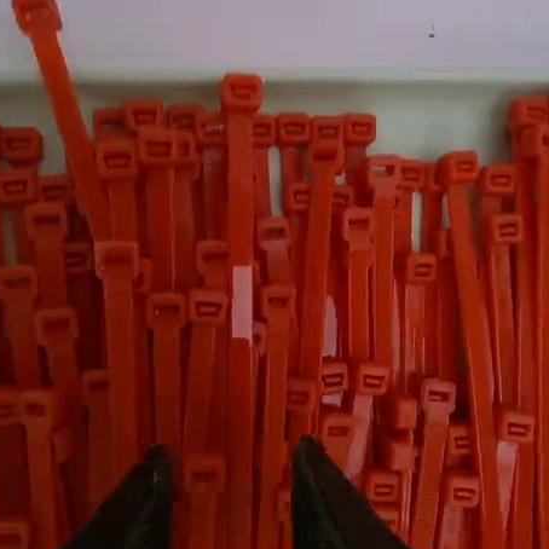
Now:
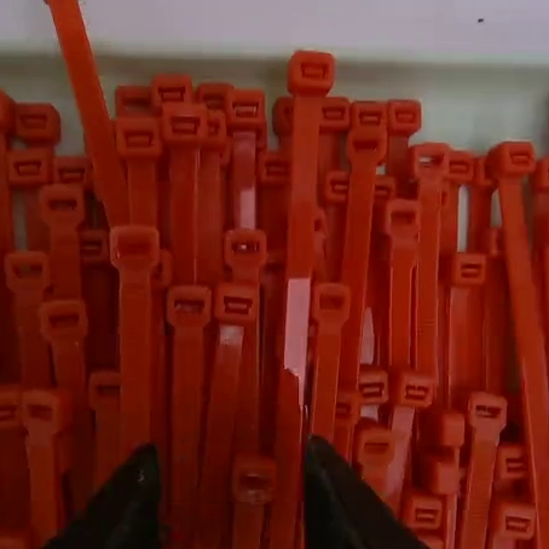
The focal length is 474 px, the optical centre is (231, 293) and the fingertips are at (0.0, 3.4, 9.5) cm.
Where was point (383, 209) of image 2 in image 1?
[341, 217]
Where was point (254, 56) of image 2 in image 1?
[213, 79]
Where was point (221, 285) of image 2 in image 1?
[194, 292]
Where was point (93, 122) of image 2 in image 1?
[74, 146]
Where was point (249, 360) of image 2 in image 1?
[221, 358]
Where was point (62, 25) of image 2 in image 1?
[42, 59]
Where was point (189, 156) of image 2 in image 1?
[163, 175]
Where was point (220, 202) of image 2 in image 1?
[192, 215]
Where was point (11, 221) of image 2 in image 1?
[1, 237]
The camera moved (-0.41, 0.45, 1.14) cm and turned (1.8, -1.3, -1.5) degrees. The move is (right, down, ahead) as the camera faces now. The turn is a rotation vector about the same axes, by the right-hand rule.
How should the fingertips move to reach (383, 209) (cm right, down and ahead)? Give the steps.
Match in image 1: (341, 217)
Lens distortion: small
Without the rotation = (341, 217) rotated by (-1.8, 1.3, 1.5) degrees = (354, 235)
Disparity in x = 354 - 383 = -29 px
Pixels from centre = 354 - 231 = 123 px
Depth = (focal length × move right - pixels from centre × move ahead) / disparity = (474 × (-0.41) - 123 × 1.14) / (-29) = (-194.34 - 140.22) / (-29) = -334.56 / (-29) = 11.5 cm
Right of the camera = (x - centre x) × depth / focal length = (383 - 231) × 11.5 / 474 = 3.7 cm
Down from the camera = (y - centre y) × depth / focal length = (209 - 293) × 11.5 / 474 = -2.0 cm
Offset = (right, down, depth) - fingertips = (3.7, -2.0, 11.5) - (0.0, 3.4, 9.5) = (3.7, -5.4, 2.0) cm
Between the fingers? no
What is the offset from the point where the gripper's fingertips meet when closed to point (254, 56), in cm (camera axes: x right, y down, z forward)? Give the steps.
Match in image 1: (213, 79)
Lens distortion: small
Without the rotation = (213, 79) rotated by (-1.8, 1.3, 1.5) degrees = (229, 97)
Disparity in y = 97 - 56 = 41 px
Pixels from centre = 97 - 293 = -196 px
Depth = (focal length × move down - pixels from centre × move ahead) / disparity = (474 × 0.45 - (-196) × 1.14) / 41 = (213.3 - (-223.44)) / 41 = 436.74 / 41 = 10.7 cm
Right of the camera = (x - centre x) × depth / focal length = (254 - 231) × 10.7 / 474 = 0.5 cm
Down from the camera = (y - centre y) × depth / focal length = (56 - 293) × 10.7 / 474 = -5.3 cm
Offset = (right, down, depth) - fingertips = (0.5, -5.3, 10.7) - (0.0, 3.4, 9.5) = (0.5, -8.7, 1.2) cm
Between the fingers? no
